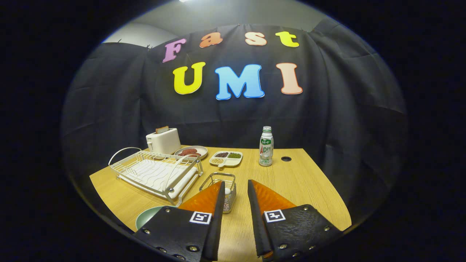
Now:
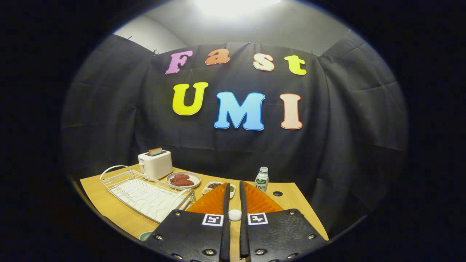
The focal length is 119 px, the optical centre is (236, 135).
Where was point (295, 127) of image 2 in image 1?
[295, 92]
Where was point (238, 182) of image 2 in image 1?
[245, 150]
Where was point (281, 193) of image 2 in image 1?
[289, 158]
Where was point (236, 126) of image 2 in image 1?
[237, 95]
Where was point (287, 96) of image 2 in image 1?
[283, 65]
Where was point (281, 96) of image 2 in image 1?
[277, 65]
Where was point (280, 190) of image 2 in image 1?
[288, 156]
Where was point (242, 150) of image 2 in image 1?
[246, 119]
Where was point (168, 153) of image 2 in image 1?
[174, 129]
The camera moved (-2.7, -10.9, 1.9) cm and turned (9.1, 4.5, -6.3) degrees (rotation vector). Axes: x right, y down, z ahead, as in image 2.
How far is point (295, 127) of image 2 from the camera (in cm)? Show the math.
Same point in image 1: (295, 92)
Lens distortion: too large to triangulate
Depth by eye ≈ 76.3 cm
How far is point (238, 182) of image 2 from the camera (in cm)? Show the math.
Same point in image 1: (245, 150)
Lens distortion: too large to triangulate
Depth by eye ≈ 67.3 cm
